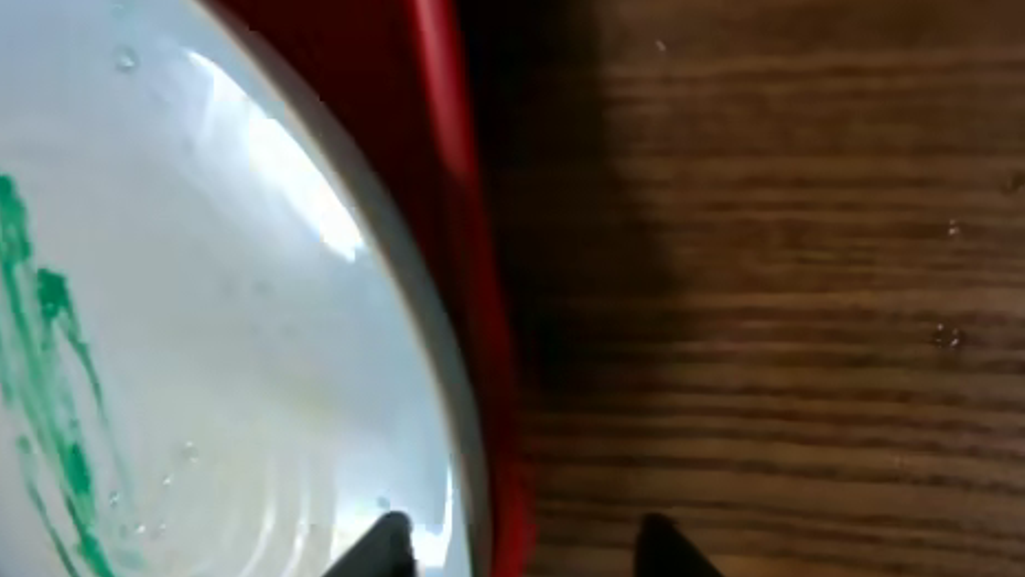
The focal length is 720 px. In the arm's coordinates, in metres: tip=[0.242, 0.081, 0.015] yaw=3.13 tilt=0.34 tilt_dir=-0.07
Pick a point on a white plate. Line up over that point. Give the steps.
White plate: pixel (146, 386)
Where the gripper would land: (574, 443)
Offset right in the picture ≈ -0.075 m
Offset up in the picture ≈ 0.002 m
Picture right, in the arm's axes = (cos(yaw), sin(yaw)) = (cos(3.13), sin(3.13)) = (-1.000, 0.012)
Picture up, in the arm's axes = (-sin(yaw), cos(yaw)) = (-0.012, -1.000)
Move = offset right × picture right + offset up × picture up = -0.075 × (-1.000, 0.012) + 0.002 × (-0.012, -1.000) = (0.075, -0.003) m
New position = tip + move = (0.242, 0.081) + (0.075, -0.003) = (0.317, 0.078) m
Length of the move = √(0.075² + (-0.003)²) = 0.075 m
Already lined up (within 0.02 m)? 0.075 ≥ 0.02, so no
